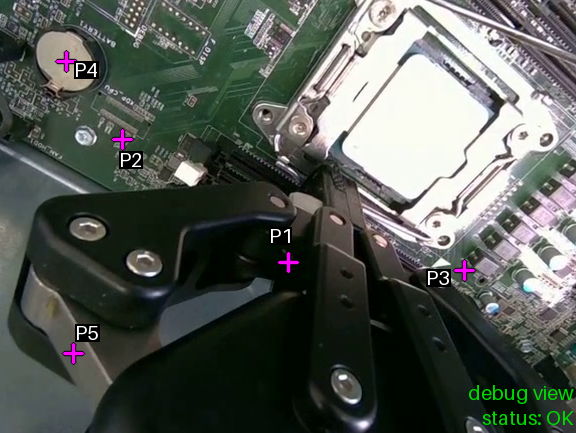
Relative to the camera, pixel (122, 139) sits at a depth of 157 millimetres.
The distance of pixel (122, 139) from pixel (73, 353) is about 104 millimetres.
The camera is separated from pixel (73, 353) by 72 millimetres.
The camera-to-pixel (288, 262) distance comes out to 114 millimetres.
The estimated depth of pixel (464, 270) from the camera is 184 millimetres.
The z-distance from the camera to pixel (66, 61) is 138 millimetres.
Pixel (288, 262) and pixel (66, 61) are 104 millimetres apart.
